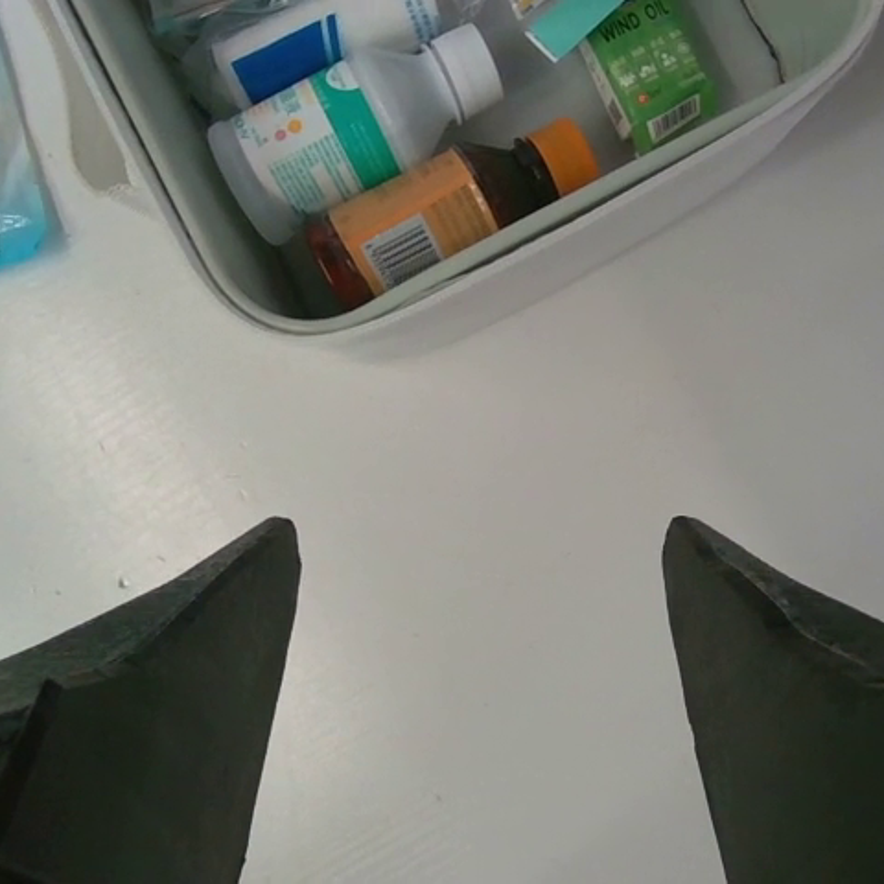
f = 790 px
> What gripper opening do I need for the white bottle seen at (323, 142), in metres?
The real width of the white bottle seen at (323, 142) is roughly 0.040 metres.
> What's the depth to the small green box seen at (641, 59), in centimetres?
The range from the camera to the small green box seen at (641, 59) is 27.9 centimetres.
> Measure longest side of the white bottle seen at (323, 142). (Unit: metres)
The actual length of the white bottle seen at (323, 142) is close to 0.099 metres.
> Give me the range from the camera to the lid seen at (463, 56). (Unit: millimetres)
The estimated depth of the lid seen at (463, 56) from the camera is 270 millimetres.
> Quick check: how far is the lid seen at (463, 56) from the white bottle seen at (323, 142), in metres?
The vector from the lid seen at (463, 56) to the white bottle seen at (323, 142) has a length of 0.057 metres.
